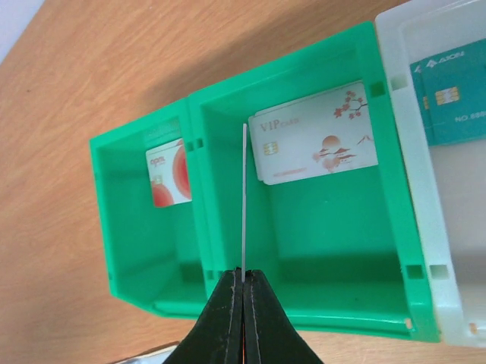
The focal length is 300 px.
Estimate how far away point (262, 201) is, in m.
0.247
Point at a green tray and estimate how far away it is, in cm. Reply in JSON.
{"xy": [332, 240], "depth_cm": 23.3}
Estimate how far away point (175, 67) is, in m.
0.315
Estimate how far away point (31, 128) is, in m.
0.483
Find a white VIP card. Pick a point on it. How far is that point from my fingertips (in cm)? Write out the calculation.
Where the fingertips would meet: at (242, 285), depth ≈ 9.5 cm
White VIP card: at (314, 136), depth ≈ 21.3 cm
Forward = object depth − fingertip depth = 21.3 − 9.5 = 11.8 cm
Right of the fingertips ≈ 5.2 cm
Down from the fingertips ≈ -6.5 cm
Straight-line distance = √(forward² + right² + down²) = √(11.8² + 5.2² + (-6.5)²) = 14.4 cm
